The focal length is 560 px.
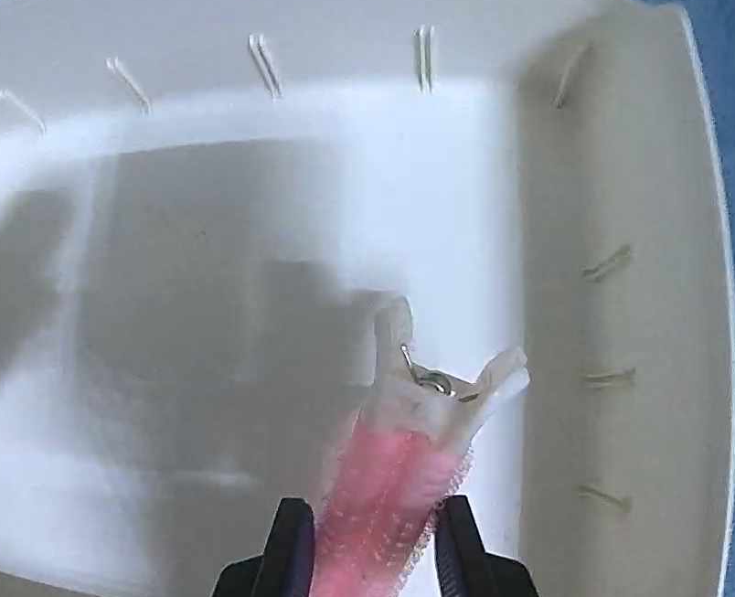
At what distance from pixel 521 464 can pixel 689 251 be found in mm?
95

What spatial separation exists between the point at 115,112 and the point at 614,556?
25.4cm

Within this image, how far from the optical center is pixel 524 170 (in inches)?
7.78

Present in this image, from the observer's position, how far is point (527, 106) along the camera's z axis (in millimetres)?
201

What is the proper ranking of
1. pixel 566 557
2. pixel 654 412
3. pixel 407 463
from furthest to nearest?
pixel 566 557, pixel 654 412, pixel 407 463

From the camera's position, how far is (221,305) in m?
0.200

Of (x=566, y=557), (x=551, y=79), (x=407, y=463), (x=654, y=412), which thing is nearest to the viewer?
(x=407, y=463)

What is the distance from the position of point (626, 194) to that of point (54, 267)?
21.6 cm

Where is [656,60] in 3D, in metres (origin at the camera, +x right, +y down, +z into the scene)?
(0.076, -0.066, 0.128)

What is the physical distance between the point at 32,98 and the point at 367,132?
14.6 cm

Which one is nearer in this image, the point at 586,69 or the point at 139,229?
the point at 586,69

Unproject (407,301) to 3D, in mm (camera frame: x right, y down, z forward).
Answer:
(13, 1, 191)

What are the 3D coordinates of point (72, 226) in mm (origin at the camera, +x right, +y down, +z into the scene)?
(-123, -33, 214)

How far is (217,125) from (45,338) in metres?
0.111

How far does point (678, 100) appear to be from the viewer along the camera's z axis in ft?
0.389

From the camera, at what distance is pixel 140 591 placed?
18.4cm

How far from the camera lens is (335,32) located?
0.179 m

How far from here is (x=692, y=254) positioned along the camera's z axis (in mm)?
116

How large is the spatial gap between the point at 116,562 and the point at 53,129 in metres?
0.191

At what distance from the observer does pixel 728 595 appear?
0.524ft

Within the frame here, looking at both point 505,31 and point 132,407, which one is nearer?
point 505,31

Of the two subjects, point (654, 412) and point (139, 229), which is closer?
point (654, 412)

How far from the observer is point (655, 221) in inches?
5.36
